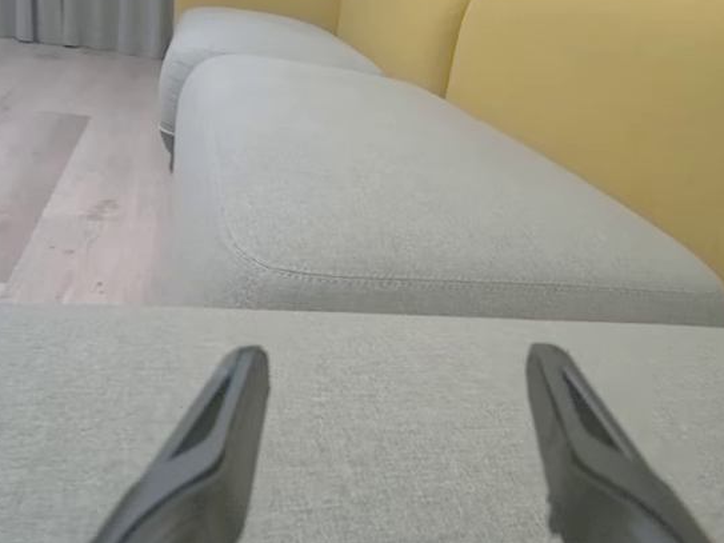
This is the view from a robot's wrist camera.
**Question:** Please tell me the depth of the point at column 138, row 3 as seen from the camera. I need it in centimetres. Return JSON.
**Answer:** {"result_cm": 330.1}

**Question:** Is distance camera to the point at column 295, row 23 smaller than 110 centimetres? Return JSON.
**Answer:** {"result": false}

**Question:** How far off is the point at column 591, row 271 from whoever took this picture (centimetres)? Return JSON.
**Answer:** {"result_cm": 61.0}

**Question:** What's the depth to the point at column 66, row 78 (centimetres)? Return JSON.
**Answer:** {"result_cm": 259.8}

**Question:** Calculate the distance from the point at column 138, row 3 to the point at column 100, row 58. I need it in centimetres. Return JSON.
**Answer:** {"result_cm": 36.3}

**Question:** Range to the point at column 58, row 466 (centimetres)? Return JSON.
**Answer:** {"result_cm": 22.5}

